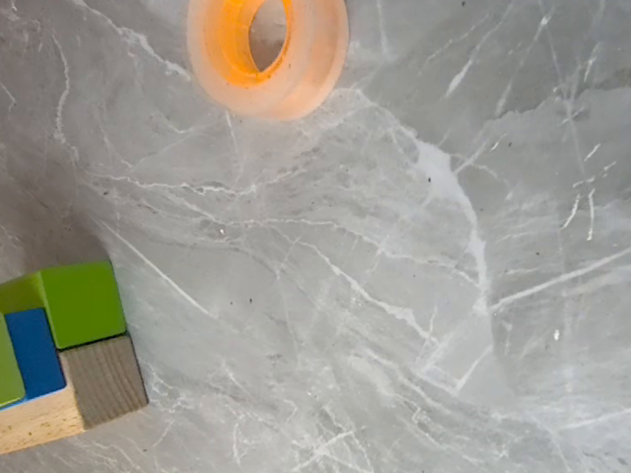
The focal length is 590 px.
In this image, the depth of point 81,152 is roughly 27.5 cm.
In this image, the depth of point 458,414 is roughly 17.9 cm.
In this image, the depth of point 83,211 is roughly 27.7 cm.
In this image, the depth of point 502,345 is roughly 16.9 cm.
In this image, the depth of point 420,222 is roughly 18.3 cm.
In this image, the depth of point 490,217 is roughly 16.9 cm.
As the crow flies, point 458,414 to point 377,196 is 7.0 cm.
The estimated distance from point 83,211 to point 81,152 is 2.3 cm.
